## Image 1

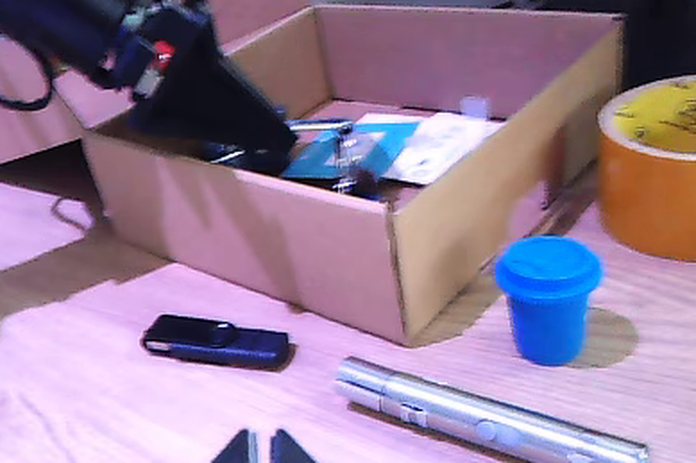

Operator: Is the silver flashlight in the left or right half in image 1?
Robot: right
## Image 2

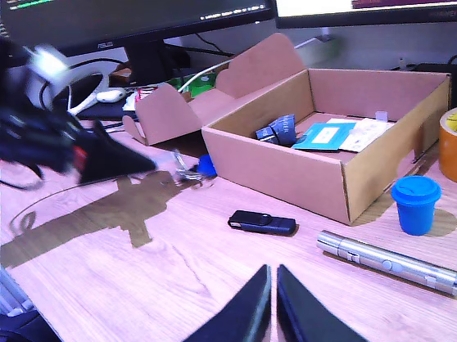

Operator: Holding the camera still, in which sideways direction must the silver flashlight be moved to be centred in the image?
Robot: left
